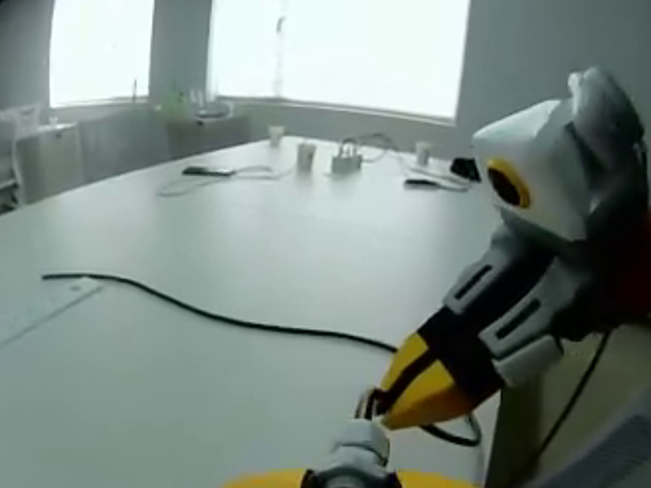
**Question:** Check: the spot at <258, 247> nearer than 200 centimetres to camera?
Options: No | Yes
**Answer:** Yes

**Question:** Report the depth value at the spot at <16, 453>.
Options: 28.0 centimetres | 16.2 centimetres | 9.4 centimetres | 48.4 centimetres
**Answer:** 28.0 centimetres

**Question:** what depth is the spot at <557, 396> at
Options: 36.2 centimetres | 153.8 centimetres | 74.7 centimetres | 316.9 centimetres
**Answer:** 153.8 centimetres

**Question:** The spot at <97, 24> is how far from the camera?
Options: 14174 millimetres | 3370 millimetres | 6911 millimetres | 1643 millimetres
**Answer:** 3370 millimetres

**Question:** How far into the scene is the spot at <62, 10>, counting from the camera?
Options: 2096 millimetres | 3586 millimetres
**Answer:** 3586 millimetres

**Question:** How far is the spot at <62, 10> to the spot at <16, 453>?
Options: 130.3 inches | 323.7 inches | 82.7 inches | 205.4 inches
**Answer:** 205.4 inches

